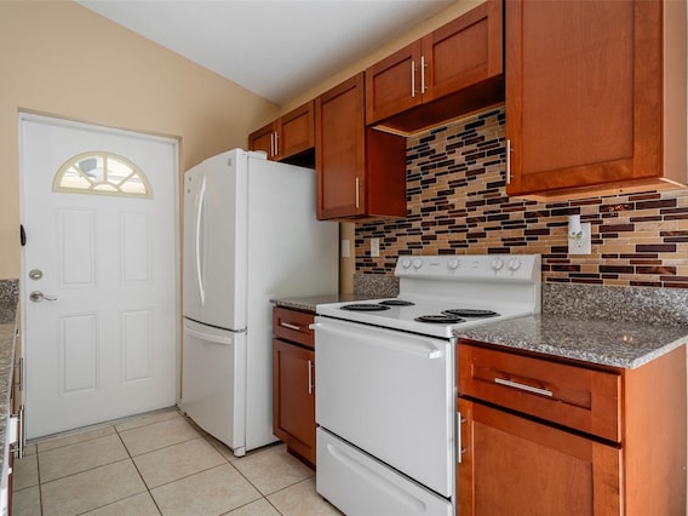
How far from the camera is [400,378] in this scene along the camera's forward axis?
4.99 ft

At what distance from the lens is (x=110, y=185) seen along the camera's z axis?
282 centimetres

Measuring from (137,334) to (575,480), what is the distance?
2727 mm

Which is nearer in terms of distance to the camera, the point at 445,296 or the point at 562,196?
the point at 562,196

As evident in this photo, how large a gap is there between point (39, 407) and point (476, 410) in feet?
8.67

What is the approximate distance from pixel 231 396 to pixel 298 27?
84.3 inches

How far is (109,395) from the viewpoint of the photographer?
2820 mm

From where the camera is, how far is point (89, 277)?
2.75 meters

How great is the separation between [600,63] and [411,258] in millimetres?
1220

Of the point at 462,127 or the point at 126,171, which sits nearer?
the point at 462,127

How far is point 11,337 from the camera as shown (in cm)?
136

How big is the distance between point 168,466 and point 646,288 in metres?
2.35

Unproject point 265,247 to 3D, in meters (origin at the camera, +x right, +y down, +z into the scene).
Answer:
(-0.45, -0.06, 2.44)

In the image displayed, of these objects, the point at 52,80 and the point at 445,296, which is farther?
the point at 52,80

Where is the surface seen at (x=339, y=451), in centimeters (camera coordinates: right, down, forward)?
(-2, 84, 183)

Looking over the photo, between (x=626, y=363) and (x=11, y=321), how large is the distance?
212 cm

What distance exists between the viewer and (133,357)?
2909mm

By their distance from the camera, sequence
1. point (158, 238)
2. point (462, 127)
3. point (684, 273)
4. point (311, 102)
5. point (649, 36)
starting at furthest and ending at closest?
1. point (158, 238)
2. point (311, 102)
3. point (462, 127)
4. point (684, 273)
5. point (649, 36)

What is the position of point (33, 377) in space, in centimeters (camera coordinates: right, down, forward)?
(-190, 73, 256)

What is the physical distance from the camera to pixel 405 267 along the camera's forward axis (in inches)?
90.8

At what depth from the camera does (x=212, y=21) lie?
2.51 m

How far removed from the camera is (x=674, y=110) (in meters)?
1.30

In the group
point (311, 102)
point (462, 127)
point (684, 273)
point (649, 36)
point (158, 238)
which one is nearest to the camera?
point (649, 36)
